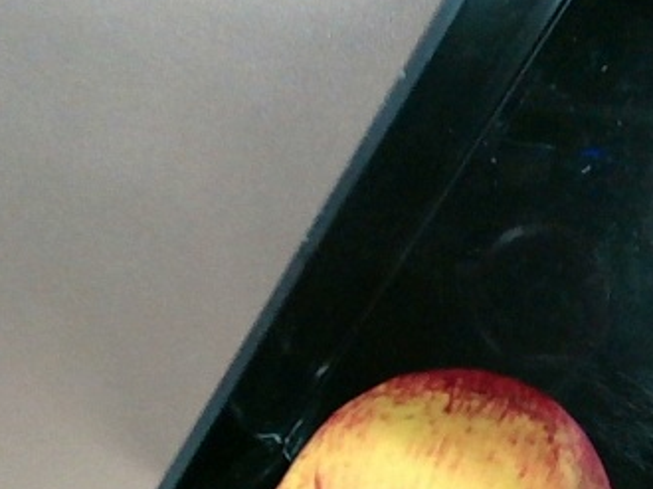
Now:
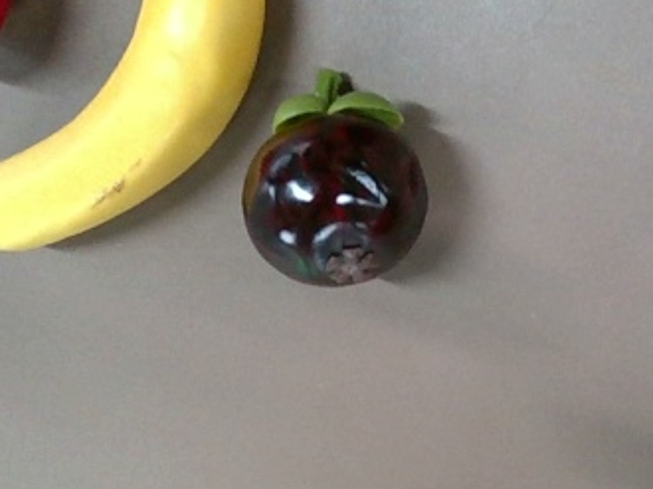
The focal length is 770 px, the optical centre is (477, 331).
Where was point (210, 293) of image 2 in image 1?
out of view
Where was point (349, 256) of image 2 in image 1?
out of view
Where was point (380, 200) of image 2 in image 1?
out of view
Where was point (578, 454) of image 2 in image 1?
[47, 95]
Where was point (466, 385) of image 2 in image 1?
out of view
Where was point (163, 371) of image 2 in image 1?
out of view
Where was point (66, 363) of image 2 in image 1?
out of view
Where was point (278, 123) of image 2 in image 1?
out of view
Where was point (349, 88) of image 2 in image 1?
out of view
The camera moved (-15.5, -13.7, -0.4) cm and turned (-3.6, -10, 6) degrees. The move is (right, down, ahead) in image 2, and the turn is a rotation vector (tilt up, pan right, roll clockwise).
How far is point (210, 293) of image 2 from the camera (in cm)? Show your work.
Match in image 1: out of view, so can't triangulate
Depth by eye ≈ 32.5 cm
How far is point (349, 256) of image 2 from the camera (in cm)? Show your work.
Match in image 1: out of view, so can't triangulate
Depth by eye ≈ 24.5 cm
